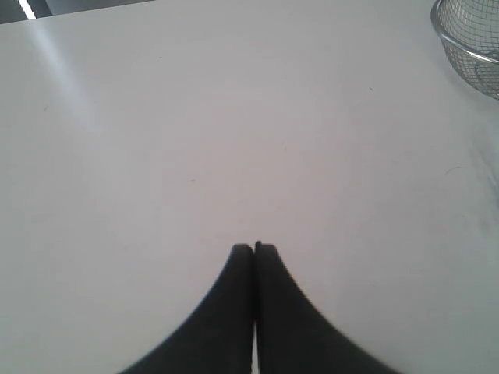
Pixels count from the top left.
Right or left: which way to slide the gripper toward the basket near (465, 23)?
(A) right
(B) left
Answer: A
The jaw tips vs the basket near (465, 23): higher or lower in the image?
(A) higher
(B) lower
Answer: B
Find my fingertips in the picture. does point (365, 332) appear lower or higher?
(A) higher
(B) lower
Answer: B
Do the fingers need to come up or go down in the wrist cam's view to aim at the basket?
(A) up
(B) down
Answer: A
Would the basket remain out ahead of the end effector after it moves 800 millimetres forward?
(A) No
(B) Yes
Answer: A
